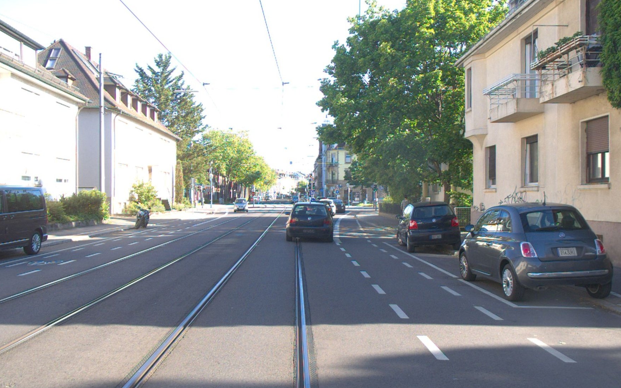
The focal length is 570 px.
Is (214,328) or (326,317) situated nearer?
(214,328)

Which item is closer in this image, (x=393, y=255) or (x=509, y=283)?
(x=509, y=283)

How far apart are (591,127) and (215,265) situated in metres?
9.86

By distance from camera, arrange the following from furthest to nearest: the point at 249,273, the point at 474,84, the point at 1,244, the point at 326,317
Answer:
the point at 474,84, the point at 1,244, the point at 249,273, the point at 326,317

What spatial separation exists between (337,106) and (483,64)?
710cm

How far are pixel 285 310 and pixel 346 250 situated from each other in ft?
31.5

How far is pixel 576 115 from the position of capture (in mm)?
14865

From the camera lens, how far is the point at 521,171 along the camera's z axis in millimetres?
18581

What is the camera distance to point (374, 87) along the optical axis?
104 ft

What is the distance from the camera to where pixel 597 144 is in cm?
1418

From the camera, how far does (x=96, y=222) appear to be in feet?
105

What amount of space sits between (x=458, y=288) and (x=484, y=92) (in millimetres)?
10477

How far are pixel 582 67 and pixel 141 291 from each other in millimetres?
11886

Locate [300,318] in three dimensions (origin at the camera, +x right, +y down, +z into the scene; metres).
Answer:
(-0.14, 1.55, 7.48)

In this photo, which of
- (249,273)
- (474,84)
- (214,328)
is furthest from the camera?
(474,84)

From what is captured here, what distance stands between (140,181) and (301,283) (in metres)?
37.7

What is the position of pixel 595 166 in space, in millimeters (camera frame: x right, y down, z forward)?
(7269, -666, 14635)

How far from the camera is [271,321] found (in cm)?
723

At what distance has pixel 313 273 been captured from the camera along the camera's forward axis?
38.8 ft

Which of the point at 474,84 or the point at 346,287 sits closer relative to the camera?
the point at 346,287

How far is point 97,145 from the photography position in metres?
41.3

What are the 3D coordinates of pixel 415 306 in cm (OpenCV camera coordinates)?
(154, 157, 835)

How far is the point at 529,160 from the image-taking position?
1847 cm
